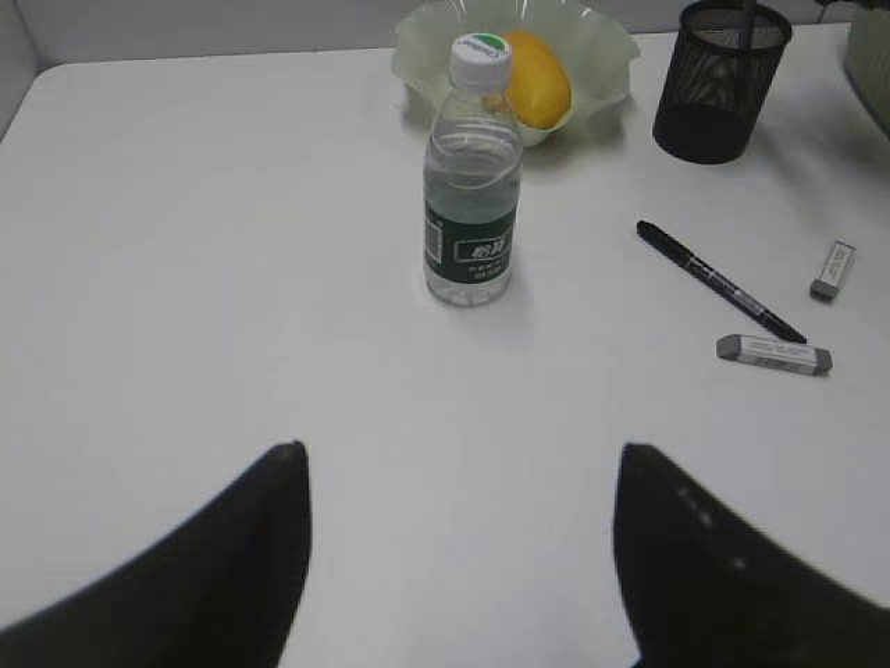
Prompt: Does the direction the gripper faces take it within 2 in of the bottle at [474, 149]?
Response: Yes

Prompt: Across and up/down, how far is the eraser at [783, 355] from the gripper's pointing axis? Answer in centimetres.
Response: You'd move 20.5 cm right and 10.4 cm down.

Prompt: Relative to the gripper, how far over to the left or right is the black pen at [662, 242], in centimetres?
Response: Approximately 15.2 cm right.

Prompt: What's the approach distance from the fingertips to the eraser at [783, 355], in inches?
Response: 11.4 in or so.

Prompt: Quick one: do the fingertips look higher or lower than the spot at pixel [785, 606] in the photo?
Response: The fingertips are higher in the photo.

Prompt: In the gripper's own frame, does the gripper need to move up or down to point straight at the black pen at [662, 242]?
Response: You'd move down.

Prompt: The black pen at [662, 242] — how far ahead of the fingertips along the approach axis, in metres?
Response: I'd say 0.381 m.

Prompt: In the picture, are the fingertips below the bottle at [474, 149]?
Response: Yes.

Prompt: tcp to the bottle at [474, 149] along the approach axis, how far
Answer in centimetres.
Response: 28.2 cm more.

